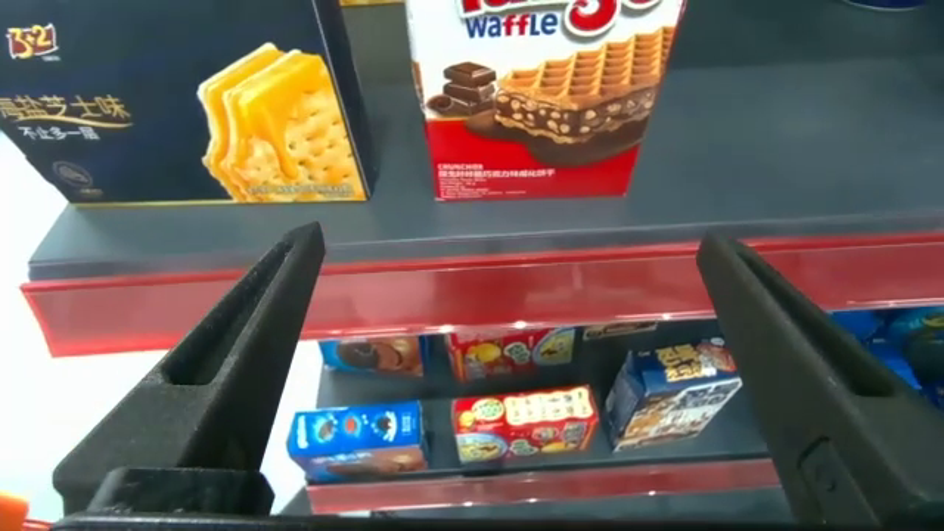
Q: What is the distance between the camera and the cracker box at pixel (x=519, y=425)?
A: about 0.495 m
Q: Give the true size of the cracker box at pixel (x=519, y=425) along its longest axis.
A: about 0.146 m
